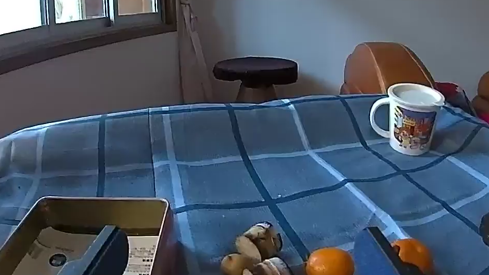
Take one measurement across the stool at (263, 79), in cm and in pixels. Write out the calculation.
Physical size ≈ 54.7 cm
Edge pixels: (218, 79), (296, 79)
Apparent size = 296 - 218 = 78 px
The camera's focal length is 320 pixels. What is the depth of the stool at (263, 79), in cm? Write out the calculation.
Depth = focal length * physical size / apparent size = 320 * 54.7 / 78 = 224.4 cm
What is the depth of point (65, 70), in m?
1.348
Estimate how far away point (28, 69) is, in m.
1.120
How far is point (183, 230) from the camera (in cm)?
31.5
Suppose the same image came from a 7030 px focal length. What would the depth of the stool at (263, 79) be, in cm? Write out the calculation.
Depth = focal length * physical size / apparent size = 7030 * 54.7 / 78 = 4930.0 cm
